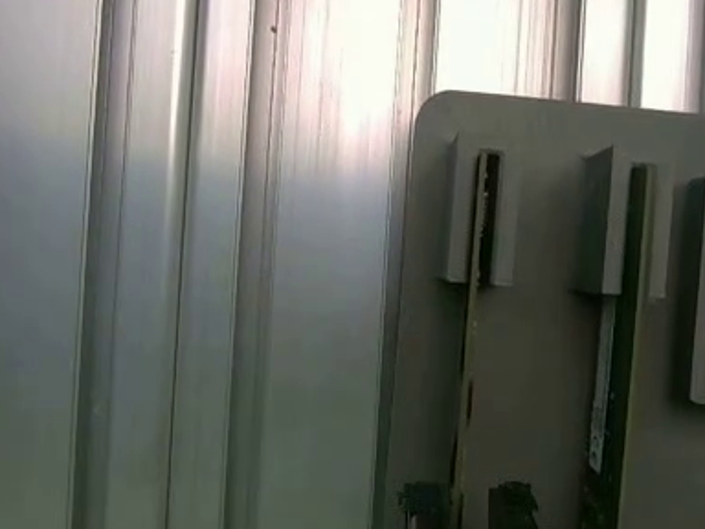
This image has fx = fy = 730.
The spot at pixel (166, 140) is how far from the camera?
around 7.6 inches
How far is the spot at pixel (134, 524) from where the picture was taken?
around 7.6 inches
If I'm looking through this camera, how far away is the spot at pixel (436, 243)?
around 7.3 inches
distance camera the spot at pixel (663, 155)
around 7.2 inches
distance from camera to the spot at pixel (85, 37)?
around 7.7 inches
